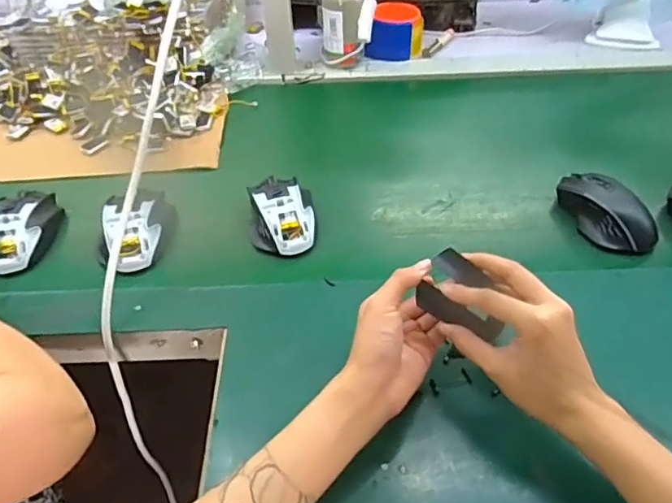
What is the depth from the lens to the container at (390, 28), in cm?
88.9
